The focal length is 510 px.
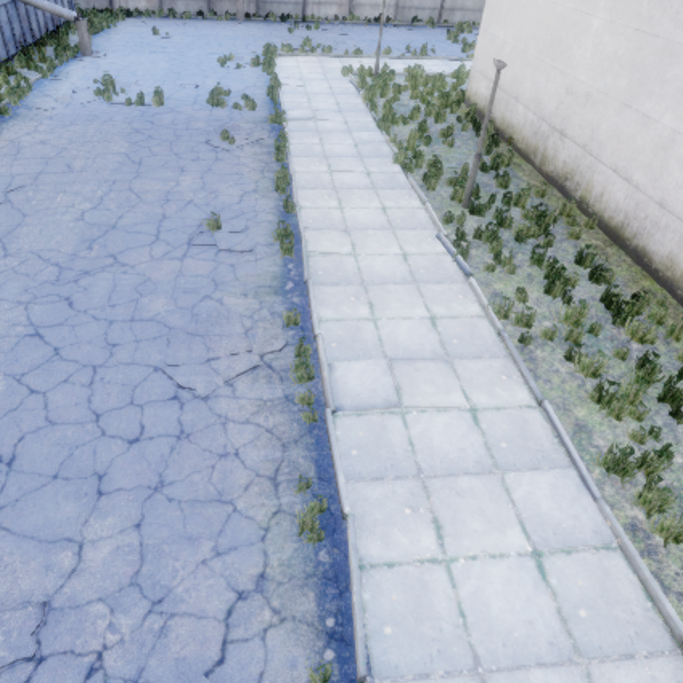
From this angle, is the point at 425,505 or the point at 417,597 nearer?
the point at 417,597

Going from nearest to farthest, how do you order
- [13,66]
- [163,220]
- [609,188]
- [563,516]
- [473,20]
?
[563,516], [163,220], [609,188], [13,66], [473,20]

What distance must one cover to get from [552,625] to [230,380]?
4.70 meters

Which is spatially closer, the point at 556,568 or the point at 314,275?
the point at 556,568

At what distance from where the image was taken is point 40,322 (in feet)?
26.4

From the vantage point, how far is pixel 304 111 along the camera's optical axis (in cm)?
1649

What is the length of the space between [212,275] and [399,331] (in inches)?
141

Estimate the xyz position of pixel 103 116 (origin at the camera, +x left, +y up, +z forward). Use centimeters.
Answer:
(755, 713, 1503)

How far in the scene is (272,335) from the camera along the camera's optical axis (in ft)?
27.2

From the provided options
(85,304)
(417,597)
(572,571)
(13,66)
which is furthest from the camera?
(13,66)

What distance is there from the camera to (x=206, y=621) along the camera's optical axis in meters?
5.30

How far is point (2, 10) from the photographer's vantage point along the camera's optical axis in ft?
58.4

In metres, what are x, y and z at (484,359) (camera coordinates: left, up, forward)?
(-2.22, -0.22, 8.38)

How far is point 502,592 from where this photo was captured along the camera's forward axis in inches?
229

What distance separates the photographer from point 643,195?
10.5m

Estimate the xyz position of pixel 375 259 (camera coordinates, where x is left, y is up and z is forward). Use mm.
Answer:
(-650, 1688, 10229)

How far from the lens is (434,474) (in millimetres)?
6752

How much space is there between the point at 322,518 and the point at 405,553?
0.98m

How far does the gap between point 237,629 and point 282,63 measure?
22.1m

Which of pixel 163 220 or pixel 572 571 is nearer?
pixel 572 571

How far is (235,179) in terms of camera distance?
1243 cm

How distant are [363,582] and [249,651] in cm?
128

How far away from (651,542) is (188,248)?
851 cm
